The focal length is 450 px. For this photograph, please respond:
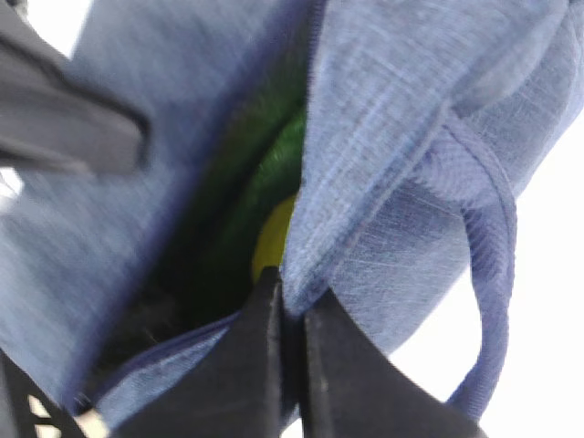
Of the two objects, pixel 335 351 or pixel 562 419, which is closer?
pixel 335 351

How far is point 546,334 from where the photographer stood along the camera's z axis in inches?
9.90

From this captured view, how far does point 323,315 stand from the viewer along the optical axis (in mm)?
91

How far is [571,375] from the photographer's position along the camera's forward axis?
0.243 metres

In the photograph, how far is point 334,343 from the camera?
0.265 ft

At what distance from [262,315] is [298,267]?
13 millimetres

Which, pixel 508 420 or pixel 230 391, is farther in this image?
pixel 508 420

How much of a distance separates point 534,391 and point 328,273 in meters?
0.216

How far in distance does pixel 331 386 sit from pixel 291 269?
0.107 feet

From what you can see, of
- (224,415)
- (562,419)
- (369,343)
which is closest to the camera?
(224,415)

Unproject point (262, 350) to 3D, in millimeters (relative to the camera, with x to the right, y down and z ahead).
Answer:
(-6, 26, 78)

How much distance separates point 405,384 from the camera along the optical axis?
0.224 ft

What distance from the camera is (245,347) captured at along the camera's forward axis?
7.9 centimetres

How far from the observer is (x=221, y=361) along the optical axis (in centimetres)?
7.5

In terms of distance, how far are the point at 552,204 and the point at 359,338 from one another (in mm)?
228

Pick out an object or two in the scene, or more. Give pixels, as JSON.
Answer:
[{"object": "dark green cucumber", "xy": [278, 160]}, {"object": "yellow lemon", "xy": [272, 239]}]

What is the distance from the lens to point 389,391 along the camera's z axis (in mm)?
66

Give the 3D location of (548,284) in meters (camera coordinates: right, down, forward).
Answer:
(0.144, 0.046, 0.255)
